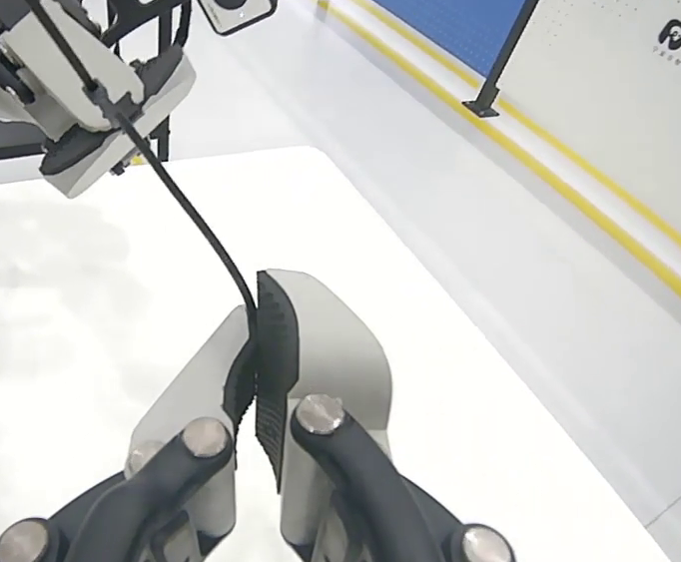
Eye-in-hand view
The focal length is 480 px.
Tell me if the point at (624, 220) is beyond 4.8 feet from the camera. yep
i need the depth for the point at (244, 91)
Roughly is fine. 6 feet
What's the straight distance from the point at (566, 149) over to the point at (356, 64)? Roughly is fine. 3 feet
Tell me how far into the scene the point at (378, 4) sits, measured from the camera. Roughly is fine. 8 feet
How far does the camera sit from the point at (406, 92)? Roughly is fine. 7 feet
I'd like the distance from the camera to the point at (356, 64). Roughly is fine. 8 feet
